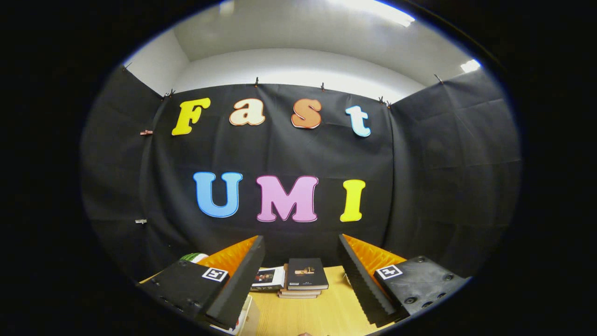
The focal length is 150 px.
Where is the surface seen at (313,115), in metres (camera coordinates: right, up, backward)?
(0.074, 0.441, -0.939)

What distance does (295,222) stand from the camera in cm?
87.3

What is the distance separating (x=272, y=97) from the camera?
927 mm

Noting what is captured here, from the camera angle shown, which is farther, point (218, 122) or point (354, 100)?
point (354, 100)

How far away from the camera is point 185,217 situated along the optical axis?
2.471 feet

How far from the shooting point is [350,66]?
1170 millimetres

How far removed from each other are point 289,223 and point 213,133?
2.696 feet

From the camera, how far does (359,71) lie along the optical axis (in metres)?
1.178

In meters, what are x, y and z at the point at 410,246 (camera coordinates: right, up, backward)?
(0.740, -0.569, -0.732)

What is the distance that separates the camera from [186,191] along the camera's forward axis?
794 millimetres

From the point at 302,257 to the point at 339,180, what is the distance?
0.621 metres

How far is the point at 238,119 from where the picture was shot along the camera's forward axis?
0.885 metres

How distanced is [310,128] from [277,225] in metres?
0.713

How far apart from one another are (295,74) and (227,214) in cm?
134.8

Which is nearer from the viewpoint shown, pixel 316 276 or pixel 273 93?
pixel 316 276

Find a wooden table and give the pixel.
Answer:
(326, 303)

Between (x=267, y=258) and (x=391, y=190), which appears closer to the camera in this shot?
(x=267, y=258)

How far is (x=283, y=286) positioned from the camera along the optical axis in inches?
17.73
